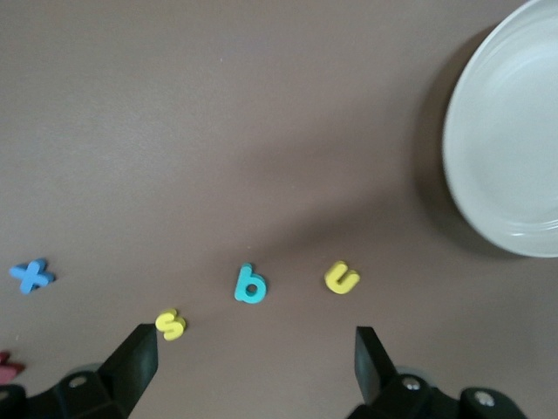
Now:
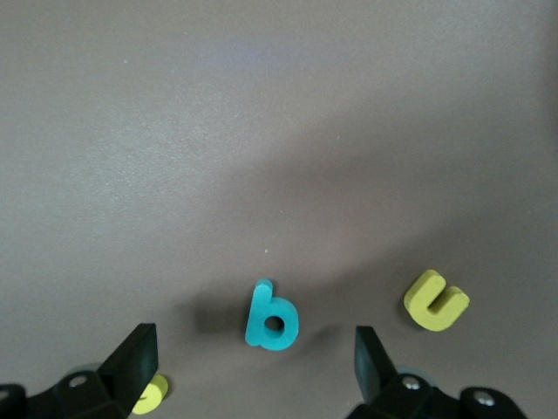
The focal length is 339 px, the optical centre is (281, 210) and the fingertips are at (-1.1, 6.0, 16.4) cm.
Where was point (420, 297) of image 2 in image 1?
[333, 275]
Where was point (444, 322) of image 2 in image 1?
[344, 289]
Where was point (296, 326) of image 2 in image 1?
[264, 290]
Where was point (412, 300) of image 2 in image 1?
[328, 277]
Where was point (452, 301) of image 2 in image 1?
[350, 278]
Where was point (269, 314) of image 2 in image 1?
[249, 283]
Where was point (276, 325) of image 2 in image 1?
[252, 289]
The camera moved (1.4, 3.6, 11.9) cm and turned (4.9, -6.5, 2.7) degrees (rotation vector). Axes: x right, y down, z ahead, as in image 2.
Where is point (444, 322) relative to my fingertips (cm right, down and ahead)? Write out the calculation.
Match in image 1: (344, 289)
Lens distortion: small
With the camera's turn undone = (344, 289) rotated by (-4.9, 6.5, -2.7) degrees = (392, 319)
Disparity in x = 392 − 444 = -52 px
Pixels from centre = 392 − 281 = 111 px
Depth = (focal length × move right − pixels from centre × move ahead) / disparity = (339 × 1.4 − 111 × 11.9) / (-52) = (474.6 − 1320.9) / (-52) = -846.3 / (-52) = 16.3 cm
Right of the camera = (x − centre x) × depth / focal length = (444 − 281) × 16.3 / 339 = 7.8 cm
Down from the camera = (y − centre y) × depth / focal length = (322 − 210) × 16.3 / 339 = 5.4 cm
Offset = (right, down, depth) − fingertips = (7.8, 5.4, 16.3) − (-1.1, 6.0, 16.4) = (8.9, -0.6, -0.1) cm
Would the fingertips close on that exact spot? no
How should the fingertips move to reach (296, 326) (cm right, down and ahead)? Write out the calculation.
Match in image 1: (264, 290)
Lens distortion: small
With the camera's turn undone = (264, 290) rotated by (-4.9, 6.5, -2.7) degrees = (307, 321)
Disparity in x = 307 − 296 = 11 px
Pixels from centre = 307 − 281 = 26 px
Depth = (focal length × move right − pixels from centre × move ahead) / disparity = (339 × 1.4 − 26 × 11.9) / 11 = (474.6 − 309.4) / 11 = 165.2 / 11 = 15.0 cm
Right of the camera = (x − centre x) × depth / focal length = (296 − 281) × 15.0 / 339 = 0.7 cm
Down from the camera = (y − centre y) × depth / focal length = (326 − 210) × 15.0 / 339 = 5.1 cm
Offset = (right, down, depth) − fingertips = (0.7, 5.1, 15.0) − (-1.1, 6.0, 16.4) = (1.8, -0.9, -1.4) cm
Would the fingertips close on that exact spot? yes
